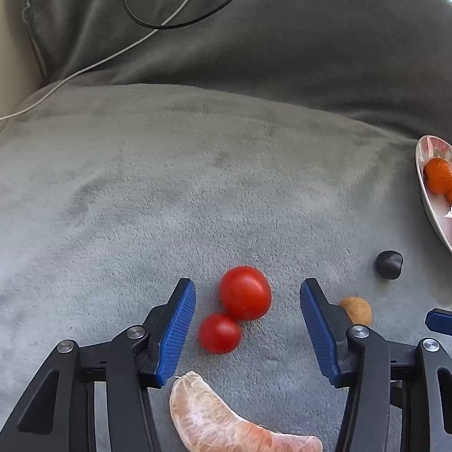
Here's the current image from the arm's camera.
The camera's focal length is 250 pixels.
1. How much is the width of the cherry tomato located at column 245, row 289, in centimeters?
2.9 centimeters
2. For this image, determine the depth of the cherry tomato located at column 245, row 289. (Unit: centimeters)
13.3 centimeters
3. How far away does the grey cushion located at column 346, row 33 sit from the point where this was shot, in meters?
0.179 meters
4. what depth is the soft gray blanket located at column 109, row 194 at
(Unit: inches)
6.2 inches
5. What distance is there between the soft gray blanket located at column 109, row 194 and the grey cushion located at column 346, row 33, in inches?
10.0 inches
